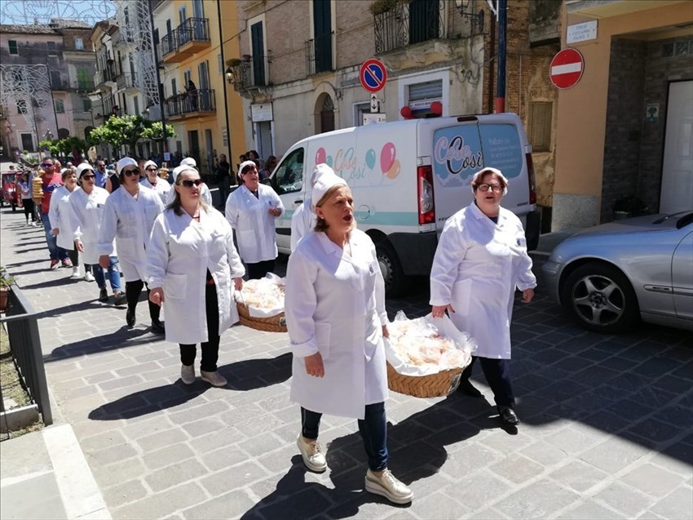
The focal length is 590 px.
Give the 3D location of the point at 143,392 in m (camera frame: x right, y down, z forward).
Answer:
(-1.76, 1.15, 5.12)

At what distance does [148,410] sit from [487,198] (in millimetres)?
3120

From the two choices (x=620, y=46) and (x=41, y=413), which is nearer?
(x=41, y=413)

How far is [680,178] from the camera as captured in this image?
10977 mm

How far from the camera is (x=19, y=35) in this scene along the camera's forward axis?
63.8 m

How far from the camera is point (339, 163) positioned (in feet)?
26.9

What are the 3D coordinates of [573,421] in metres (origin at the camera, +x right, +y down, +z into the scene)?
(1.65, 1.17, 4.27)

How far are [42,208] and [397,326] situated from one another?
35.3 feet

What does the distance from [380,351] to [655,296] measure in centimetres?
338

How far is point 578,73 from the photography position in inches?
422

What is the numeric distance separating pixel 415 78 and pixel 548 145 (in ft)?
12.9

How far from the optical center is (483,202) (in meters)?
4.09

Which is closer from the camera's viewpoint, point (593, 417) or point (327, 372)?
point (327, 372)

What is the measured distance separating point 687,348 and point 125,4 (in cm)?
3869

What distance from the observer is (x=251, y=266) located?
22.9 feet

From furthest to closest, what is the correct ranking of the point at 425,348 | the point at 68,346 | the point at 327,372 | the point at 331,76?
the point at 331,76, the point at 68,346, the point at 425,348, the point at 327,372

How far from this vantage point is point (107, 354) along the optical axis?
6180mm

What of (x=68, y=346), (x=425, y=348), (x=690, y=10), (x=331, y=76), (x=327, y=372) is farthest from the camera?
(x=331, y=76)

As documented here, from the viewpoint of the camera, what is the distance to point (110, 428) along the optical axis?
4441 mm

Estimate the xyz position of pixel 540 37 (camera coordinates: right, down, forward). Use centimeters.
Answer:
(452, -520, 1373)

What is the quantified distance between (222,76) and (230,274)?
2606 cm

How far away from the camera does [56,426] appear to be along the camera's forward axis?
4352mm

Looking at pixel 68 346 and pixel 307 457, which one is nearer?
pixel 307 457
